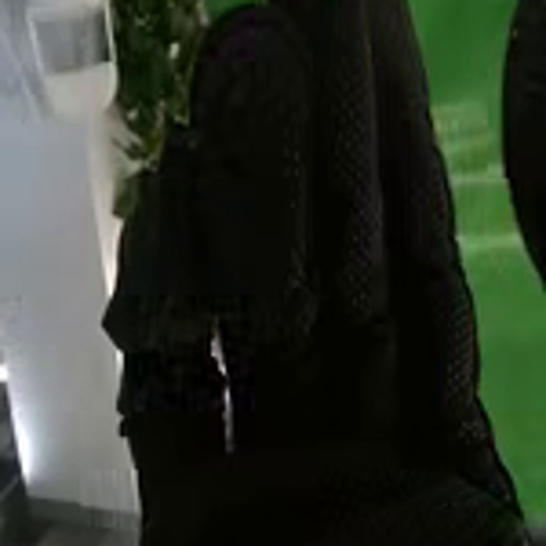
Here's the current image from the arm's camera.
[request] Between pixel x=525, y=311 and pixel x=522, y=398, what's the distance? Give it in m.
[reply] 0.154 meters
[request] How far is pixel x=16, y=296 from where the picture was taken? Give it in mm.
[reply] 2964 millimeters
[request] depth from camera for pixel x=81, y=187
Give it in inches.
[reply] 104.3 inches
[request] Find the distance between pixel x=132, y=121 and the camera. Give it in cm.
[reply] 267.9 centimeters
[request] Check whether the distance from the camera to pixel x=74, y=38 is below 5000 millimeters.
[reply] yes
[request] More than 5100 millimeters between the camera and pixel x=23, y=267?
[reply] no
